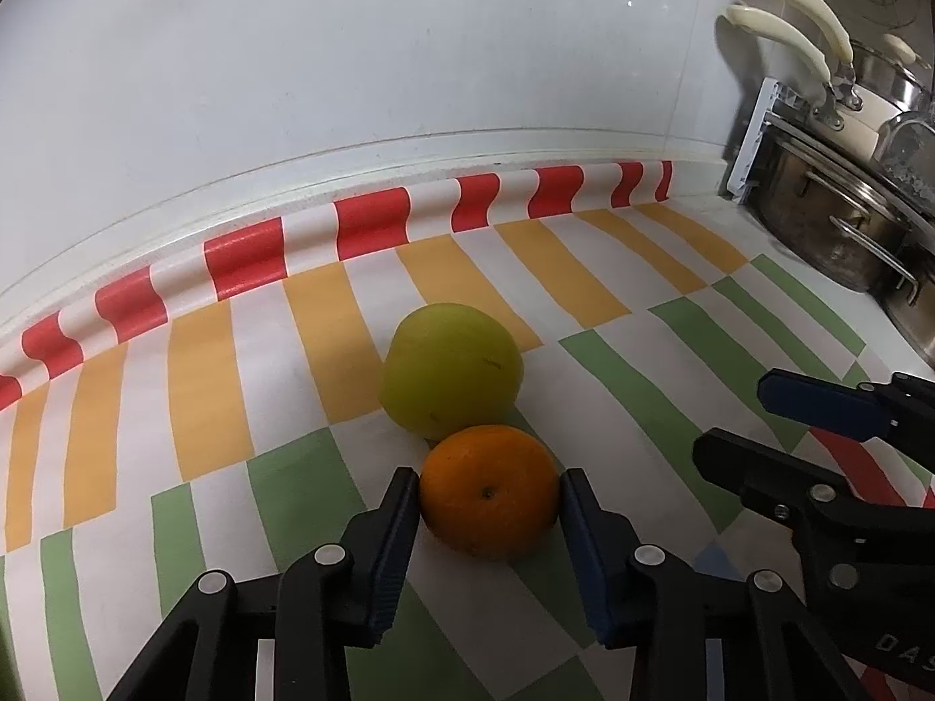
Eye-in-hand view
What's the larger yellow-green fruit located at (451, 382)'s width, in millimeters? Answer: 44 millimeters
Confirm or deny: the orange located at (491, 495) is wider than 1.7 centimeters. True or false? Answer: True
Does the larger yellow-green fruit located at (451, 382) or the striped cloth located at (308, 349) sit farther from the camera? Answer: The striped cloth
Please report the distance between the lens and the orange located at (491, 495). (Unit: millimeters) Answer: 104 millimeters
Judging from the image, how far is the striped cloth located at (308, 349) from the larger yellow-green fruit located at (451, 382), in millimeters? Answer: 89 millimeters
